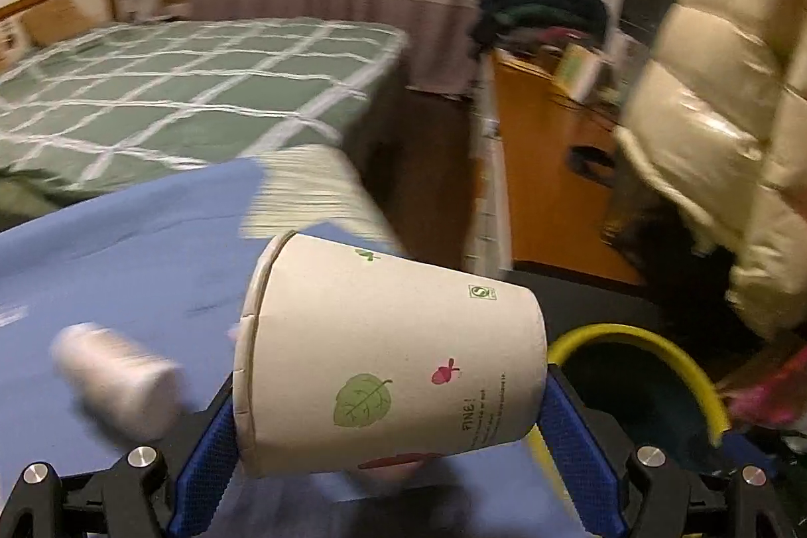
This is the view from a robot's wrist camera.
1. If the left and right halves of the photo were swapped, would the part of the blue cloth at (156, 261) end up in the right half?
yes
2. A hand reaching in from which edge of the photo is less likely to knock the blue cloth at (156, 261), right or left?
right
